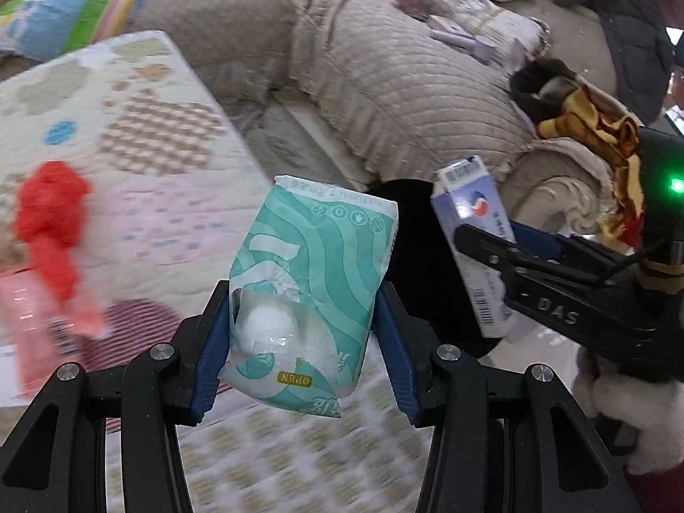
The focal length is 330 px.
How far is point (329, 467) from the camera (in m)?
0.160
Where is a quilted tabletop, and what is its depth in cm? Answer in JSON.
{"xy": [159, 119], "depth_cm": 30.8}
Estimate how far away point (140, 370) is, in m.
0.067
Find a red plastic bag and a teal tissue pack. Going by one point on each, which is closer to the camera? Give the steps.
Red plastic bag: at (52, 210), depth: about 18.8 cm
Teal tissue pack: at (309, 290), depth: about 10.9 cm
Compare the depths: 10.9 < 18.8
Closer: teal tissue pack
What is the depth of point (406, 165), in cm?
80.7
